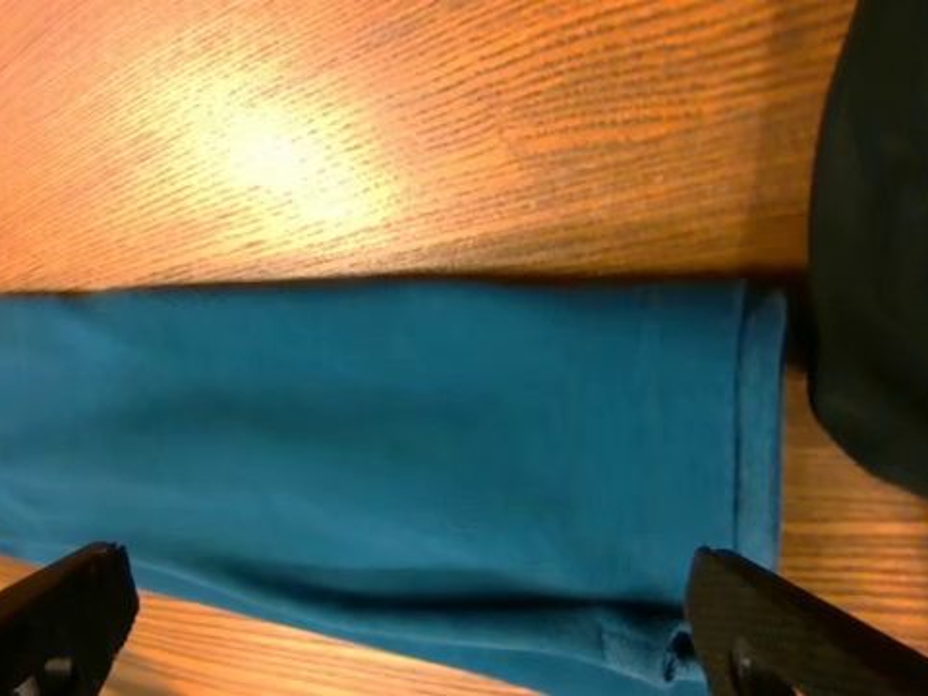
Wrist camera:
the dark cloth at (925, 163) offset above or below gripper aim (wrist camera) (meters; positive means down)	-0.053
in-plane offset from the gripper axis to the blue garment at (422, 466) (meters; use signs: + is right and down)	[0.004, 0.064]
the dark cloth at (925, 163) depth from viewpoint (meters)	0.122
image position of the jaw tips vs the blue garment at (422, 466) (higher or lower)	lower
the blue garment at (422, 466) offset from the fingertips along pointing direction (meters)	0.118
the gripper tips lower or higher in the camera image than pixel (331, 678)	higher
